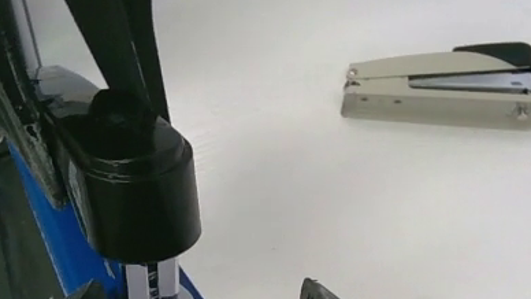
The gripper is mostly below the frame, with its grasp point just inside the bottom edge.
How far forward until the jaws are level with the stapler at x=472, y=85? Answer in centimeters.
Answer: 25.5
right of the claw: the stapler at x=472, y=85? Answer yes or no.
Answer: yes
